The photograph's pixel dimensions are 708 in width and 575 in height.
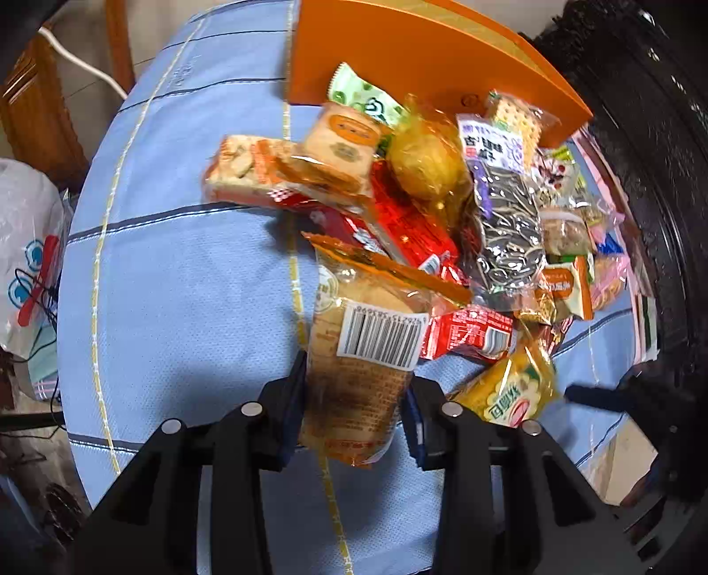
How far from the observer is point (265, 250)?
0.169 m

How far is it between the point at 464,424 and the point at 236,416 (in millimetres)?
69

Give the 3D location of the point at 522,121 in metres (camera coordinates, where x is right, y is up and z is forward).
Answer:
(0.143, 0.141, 0.160)

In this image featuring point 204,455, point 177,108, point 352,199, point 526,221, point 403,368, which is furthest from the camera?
point 177,108

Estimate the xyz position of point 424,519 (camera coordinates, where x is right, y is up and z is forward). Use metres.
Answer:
(0.055, -0.170, 0.144)

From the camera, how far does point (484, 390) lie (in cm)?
14.0

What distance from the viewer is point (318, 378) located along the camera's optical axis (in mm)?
98

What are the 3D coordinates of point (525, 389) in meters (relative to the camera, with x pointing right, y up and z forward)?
(0.106, -0.060, 0.133)

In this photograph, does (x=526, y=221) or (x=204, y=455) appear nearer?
(x=204, y=455)

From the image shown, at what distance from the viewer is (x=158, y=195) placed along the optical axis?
0.525ft

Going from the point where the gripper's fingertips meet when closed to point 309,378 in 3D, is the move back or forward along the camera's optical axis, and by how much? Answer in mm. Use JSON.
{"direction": "back", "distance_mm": 31}

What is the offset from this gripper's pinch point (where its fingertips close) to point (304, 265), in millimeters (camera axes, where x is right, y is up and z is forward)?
(-29, 51, 42)

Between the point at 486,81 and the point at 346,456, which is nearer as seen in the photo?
the point at 346,456

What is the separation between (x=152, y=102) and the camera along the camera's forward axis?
17.7 centimetres

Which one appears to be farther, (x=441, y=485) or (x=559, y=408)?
(x=559, y=408)

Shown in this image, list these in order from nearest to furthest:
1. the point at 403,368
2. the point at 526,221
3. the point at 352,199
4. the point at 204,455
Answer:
the point at 204,455
the point at 403,368
the point at 352,199
the point at 526,221

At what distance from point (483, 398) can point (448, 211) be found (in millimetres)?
114

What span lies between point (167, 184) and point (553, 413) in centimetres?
38.8

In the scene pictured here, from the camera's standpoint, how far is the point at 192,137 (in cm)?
17.7

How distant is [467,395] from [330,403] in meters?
0.093

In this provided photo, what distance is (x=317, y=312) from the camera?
9.6 centimetres

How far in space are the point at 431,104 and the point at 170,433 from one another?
11.61 inches

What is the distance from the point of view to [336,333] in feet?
0.309

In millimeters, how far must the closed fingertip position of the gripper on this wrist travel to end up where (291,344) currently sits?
45

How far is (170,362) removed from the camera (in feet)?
0.452

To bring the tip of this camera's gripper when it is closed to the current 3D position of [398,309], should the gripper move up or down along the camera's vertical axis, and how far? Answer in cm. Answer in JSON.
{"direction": "up", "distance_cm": 2.8}
